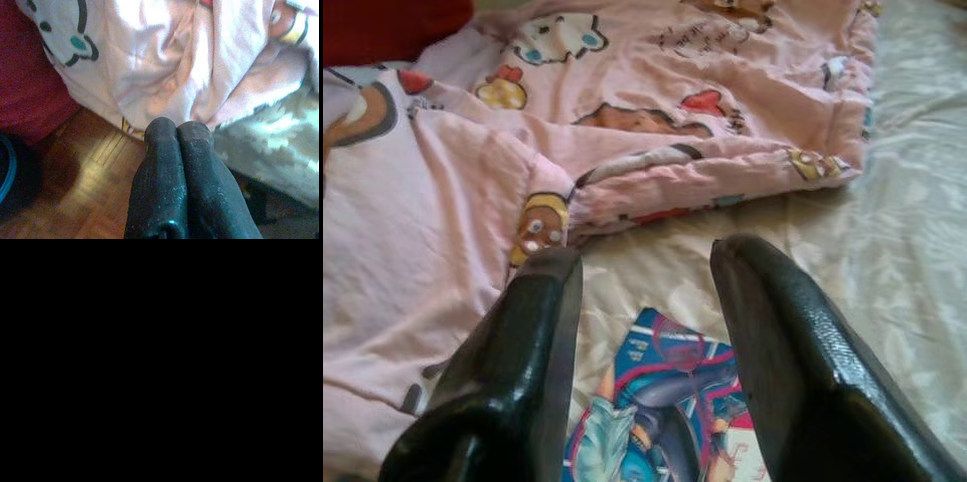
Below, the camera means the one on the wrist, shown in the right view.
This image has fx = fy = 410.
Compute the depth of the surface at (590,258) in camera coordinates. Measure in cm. ~41.4 cm
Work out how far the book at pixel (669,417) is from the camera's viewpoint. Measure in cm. ~31.3 cm
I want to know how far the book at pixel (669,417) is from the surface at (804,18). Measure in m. ~0.769 m
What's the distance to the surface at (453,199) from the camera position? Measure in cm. ~36.9 cm
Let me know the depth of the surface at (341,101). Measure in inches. ~18.6 in
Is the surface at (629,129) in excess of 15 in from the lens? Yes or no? yes
